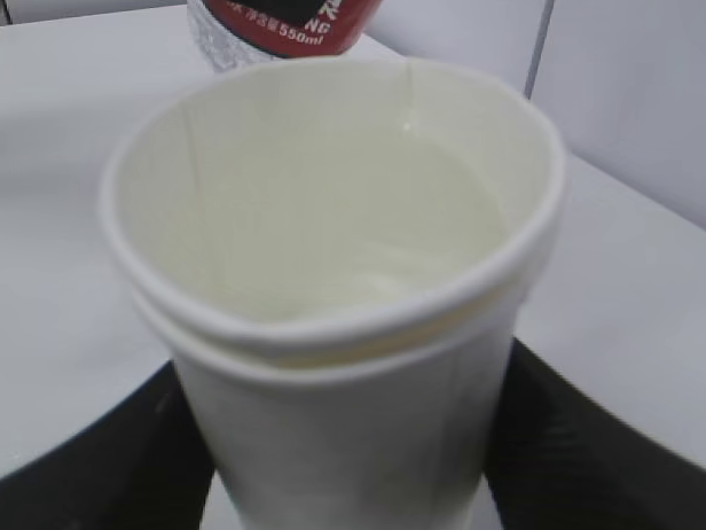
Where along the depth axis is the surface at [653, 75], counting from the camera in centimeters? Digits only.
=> 32.0
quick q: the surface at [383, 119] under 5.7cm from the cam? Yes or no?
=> No.
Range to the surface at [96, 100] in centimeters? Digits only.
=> 44.5
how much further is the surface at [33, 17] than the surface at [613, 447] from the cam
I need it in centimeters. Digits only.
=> 55.3
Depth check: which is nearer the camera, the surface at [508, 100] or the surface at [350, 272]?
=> surface at [508, 100]
